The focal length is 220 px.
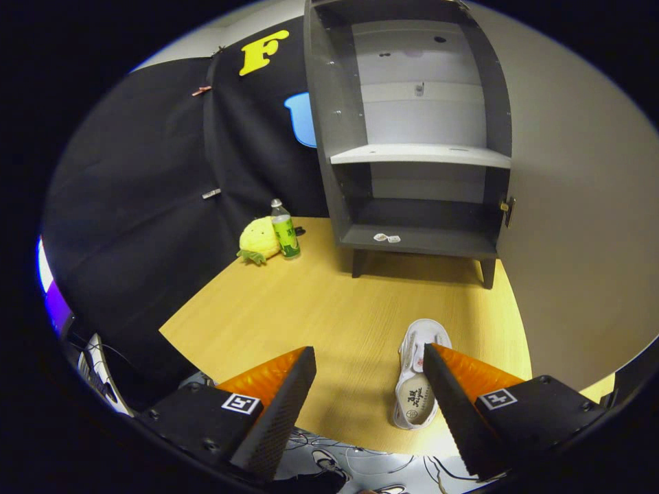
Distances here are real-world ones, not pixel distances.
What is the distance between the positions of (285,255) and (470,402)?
0.658m

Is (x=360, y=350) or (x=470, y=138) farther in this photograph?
(x=470, y=138)

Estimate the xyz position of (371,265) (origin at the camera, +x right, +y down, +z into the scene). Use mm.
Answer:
(109, 54, 576)

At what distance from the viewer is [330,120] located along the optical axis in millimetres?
375

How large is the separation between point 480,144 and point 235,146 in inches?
37.53

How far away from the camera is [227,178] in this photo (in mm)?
956

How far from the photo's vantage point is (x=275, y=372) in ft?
0.345

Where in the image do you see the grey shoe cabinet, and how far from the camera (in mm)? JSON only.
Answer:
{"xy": [415, 138], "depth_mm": 521}

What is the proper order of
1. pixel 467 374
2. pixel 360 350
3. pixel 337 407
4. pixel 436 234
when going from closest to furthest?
pixel 467 374, pixel 337 407, pixel 360 350, pixel 436 234

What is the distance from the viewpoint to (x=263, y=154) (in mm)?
838

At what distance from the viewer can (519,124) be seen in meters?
0.191

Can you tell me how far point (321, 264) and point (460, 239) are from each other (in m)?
0.371

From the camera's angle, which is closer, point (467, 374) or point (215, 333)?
point (467, 374)

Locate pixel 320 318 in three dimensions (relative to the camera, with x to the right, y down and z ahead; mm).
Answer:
(-22, 172, 453)

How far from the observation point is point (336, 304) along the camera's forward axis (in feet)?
1.576

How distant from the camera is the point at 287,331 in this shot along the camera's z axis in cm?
43.6

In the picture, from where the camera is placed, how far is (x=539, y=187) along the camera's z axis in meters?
0.176

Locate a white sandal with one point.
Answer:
(417,373)

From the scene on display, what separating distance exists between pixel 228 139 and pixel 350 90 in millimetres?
675

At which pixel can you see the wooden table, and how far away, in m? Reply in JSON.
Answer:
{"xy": [309, 309], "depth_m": 0.486}
